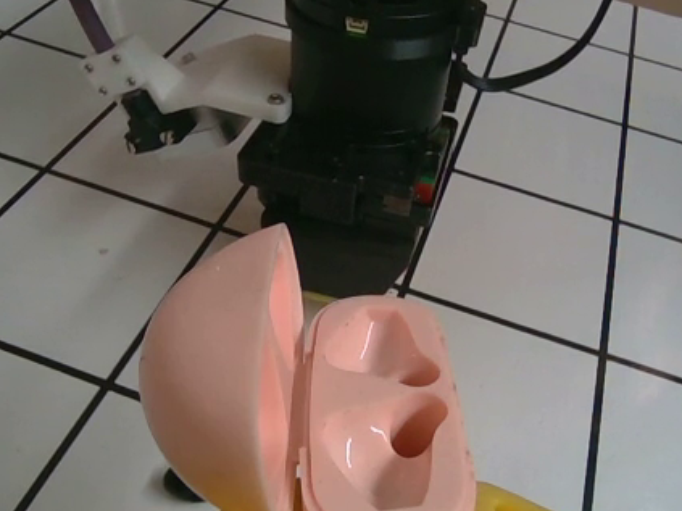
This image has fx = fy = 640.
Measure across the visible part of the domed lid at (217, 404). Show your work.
Physical span ≈ 3.2 cm
Edges: (212, 503), (227, 245)
Span in pixels = √((227 - 212)² + (503 - 245)²) = 258 px
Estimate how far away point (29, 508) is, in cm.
22.8
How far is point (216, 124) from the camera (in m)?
0.25
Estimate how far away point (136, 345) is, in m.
0.28
